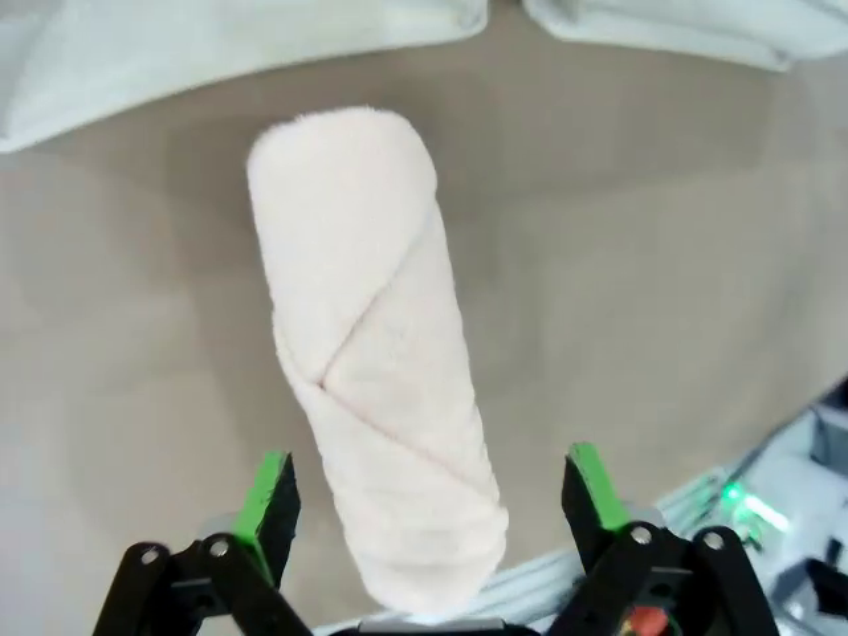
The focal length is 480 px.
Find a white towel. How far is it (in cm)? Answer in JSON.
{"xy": [372, 351], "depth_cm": 17.5}
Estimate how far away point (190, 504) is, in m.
0.221
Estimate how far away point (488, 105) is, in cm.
22.8
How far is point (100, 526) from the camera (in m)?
0.208
